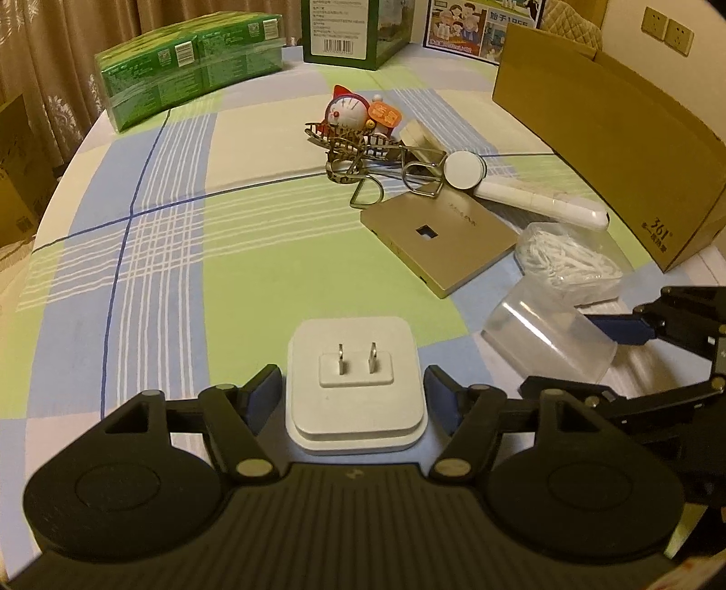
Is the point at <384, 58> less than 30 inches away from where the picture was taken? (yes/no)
Yes

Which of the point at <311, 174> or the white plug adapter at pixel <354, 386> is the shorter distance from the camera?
That's the white plug adapter at pixel <354, 386>.

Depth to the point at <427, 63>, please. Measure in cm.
Approximately 49.0 centimetres.

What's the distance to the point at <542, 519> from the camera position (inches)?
The point at <542, 519> sits about 1.6 inches away.

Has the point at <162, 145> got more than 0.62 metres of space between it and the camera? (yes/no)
No

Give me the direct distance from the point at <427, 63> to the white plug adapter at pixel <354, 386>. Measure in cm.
Best guess: 57.7 centimetres.

